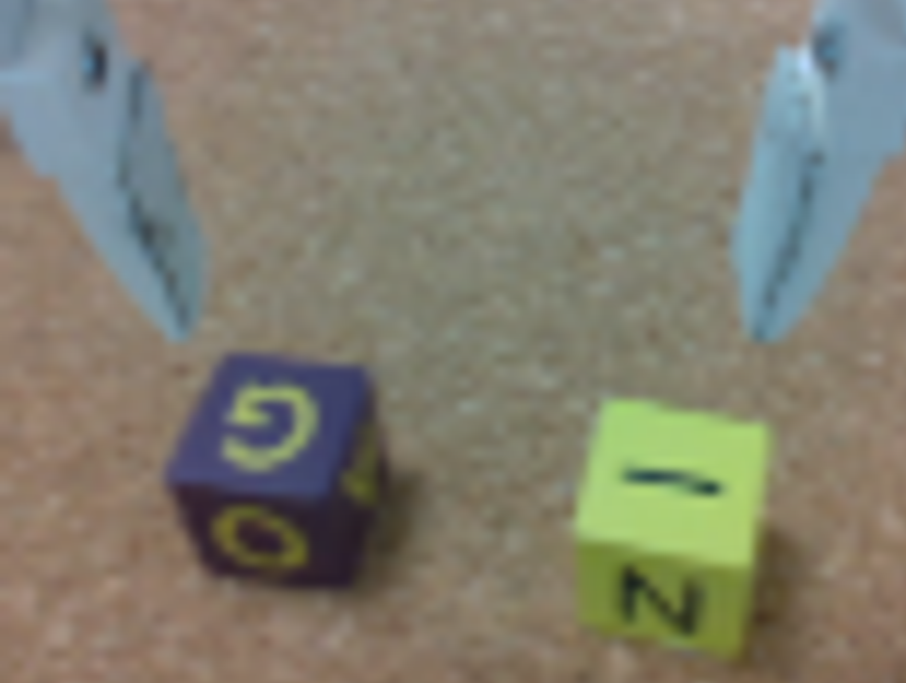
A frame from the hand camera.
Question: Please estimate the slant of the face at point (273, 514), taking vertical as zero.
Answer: about 4°

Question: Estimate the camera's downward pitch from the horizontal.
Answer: about 50°

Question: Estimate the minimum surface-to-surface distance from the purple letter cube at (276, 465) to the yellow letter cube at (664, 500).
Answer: about 46 millimetres

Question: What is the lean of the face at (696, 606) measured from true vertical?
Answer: about 4°

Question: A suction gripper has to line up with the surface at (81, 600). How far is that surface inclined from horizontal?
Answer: about 0°

